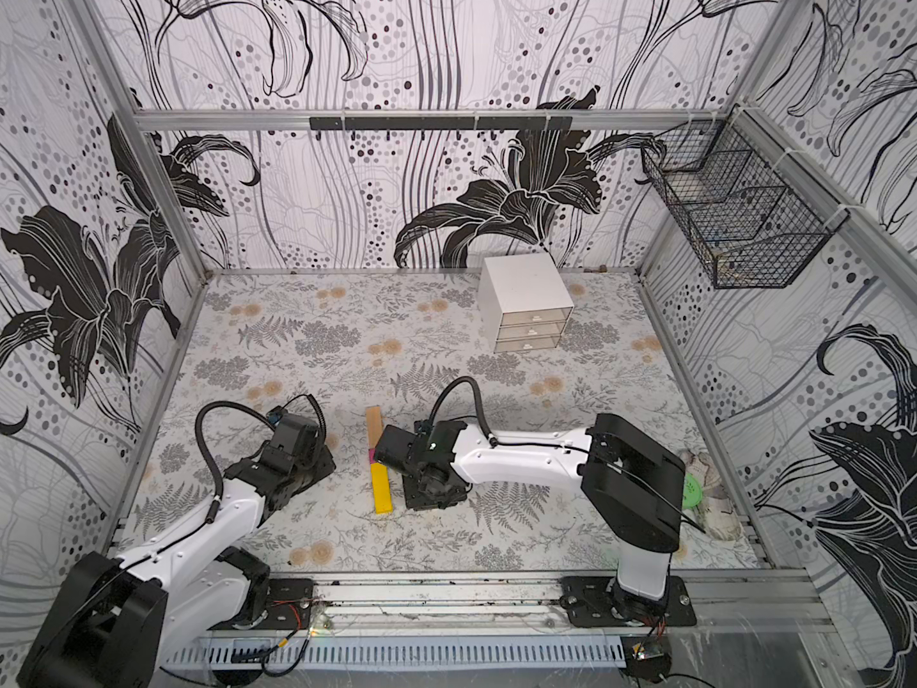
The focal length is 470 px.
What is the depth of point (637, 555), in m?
0.564
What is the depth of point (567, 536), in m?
0.820
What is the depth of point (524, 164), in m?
1.044
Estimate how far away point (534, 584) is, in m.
0.776
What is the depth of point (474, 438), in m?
0.604
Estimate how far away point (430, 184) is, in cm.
108.4
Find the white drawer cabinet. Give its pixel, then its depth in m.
(525, 302), 0.981 m
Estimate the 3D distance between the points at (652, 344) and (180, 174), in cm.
114.8
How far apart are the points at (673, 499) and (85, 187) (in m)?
0.990
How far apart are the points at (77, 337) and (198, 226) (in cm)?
43.9
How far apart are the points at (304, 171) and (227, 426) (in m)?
0.577
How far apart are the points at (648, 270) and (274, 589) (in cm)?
114.2
